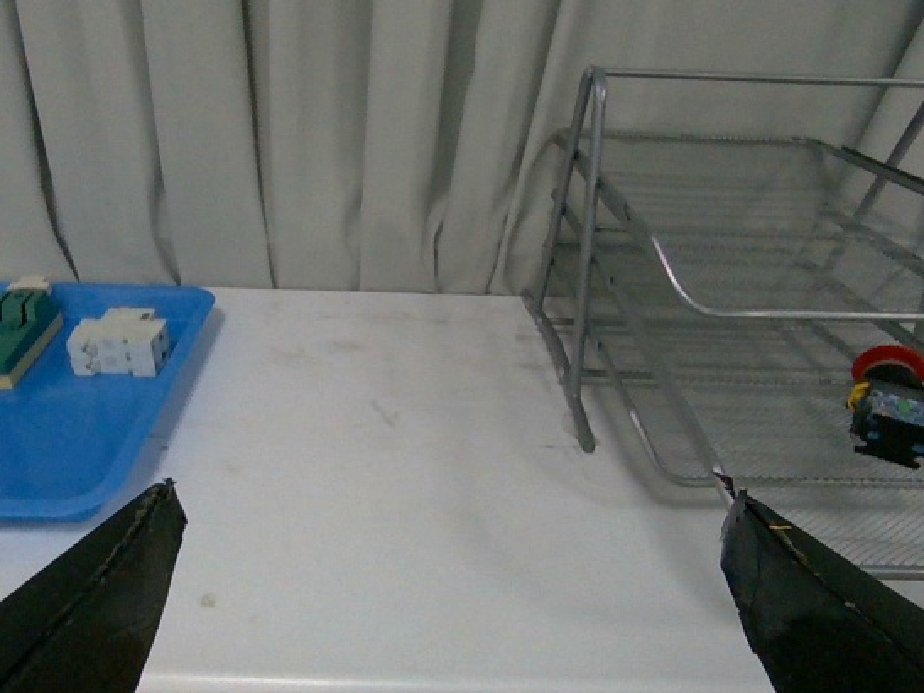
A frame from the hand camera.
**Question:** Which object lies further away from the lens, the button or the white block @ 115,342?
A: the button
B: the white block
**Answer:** B

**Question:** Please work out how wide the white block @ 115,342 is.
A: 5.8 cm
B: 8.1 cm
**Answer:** B

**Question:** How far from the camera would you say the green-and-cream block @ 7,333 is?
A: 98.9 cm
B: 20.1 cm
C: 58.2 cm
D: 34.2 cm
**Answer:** C

